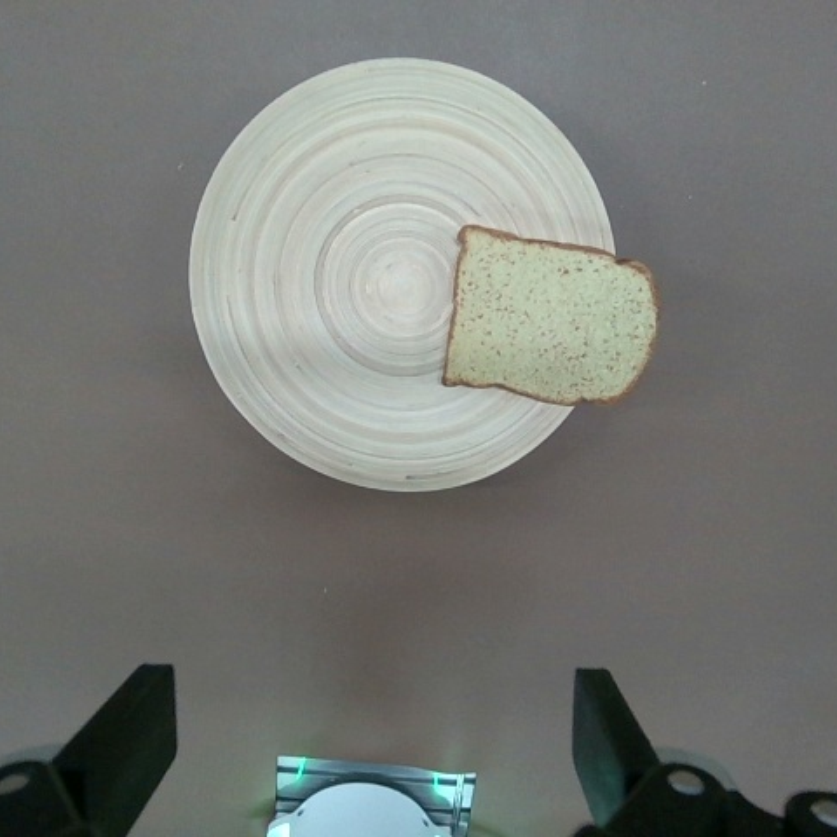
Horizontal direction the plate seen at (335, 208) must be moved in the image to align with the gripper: right.
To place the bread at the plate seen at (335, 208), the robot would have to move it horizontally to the left in the image.
